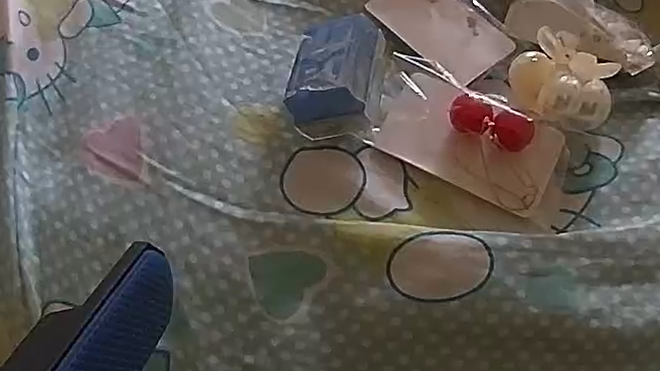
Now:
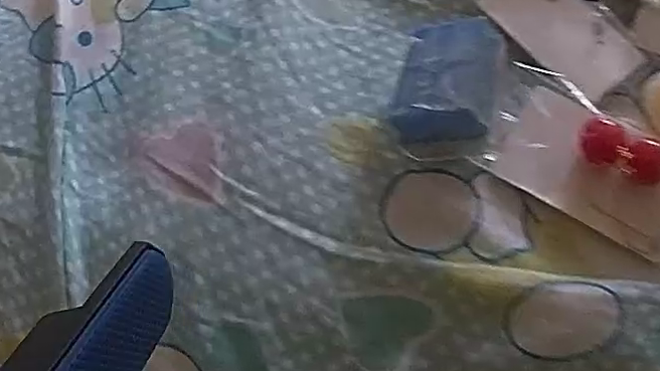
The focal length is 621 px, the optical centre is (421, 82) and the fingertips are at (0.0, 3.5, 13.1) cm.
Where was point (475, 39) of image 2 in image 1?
[354, 32]
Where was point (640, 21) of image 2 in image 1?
[511, 14]
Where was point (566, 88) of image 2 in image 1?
[439, 72]
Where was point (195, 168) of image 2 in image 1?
[125, 155]
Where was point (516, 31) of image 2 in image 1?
[397, 28]
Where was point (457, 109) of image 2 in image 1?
[336, 88]
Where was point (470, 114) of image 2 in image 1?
[347, 92]
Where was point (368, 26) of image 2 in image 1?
[272, 32]
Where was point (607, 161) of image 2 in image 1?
[475, 131]
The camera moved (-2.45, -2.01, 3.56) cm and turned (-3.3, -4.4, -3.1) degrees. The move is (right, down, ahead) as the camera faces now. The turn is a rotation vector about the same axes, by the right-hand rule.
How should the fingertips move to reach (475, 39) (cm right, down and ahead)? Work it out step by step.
In image 1: (354, 32)
Lens distortion: small
Without the rotation = (354, 32) rotated by (3.3, 4.4, 3.1) degrees = (405, -6)
Shift in x = 405 - 475 = -70 px
Pixels from centre = 405 - 421 = -16 px
Depth = (focal length * move right - pixels from centre * move ahead) / shift = (621 * (-2.45) - (-16) * 3.56) / (-70) = (-1521.45 - (-56.96)) / (-70) = -1464.49 / (-70) = 20.9 cm
Right of the camera = (x - centre x) * depth / focal length = (475 - 421) * 20.9 / 621 = 1.8 cm
Down from the camera = (y - centre y) * depth / focal length = (39 - 82) * 20.9 / 621 = -1.4 cm
From the fingertips = (right, down, depth) - fingertips = (1.8, -1.4, 20.9) - (0.0, 3.5, 13.1) = (1.8, -4.9, 7.8) cm
Is that point where the fingertips would close? no
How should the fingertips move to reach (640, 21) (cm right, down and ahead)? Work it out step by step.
In image 1: (511, 14)
Lens distortion: too large to triangulate
Depth by eye: about 24.7 cm
Right of the camera: about 9.1 cm
Down from the camera: about -2.6 cm
From the fingertips = (right, down, depth) - fingertips = (9.1, -2.6, 24.7) - (0.0, 3.5, 13.1) = (9.1, -6.1, 11.6) cm
Is that point where the fingertips would close? no
